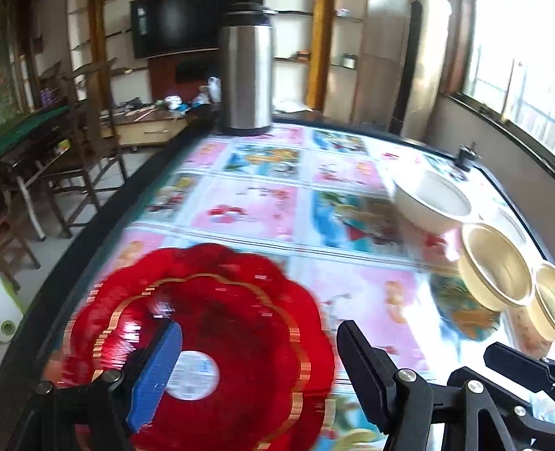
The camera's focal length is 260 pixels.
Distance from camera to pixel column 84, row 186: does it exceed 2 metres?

No

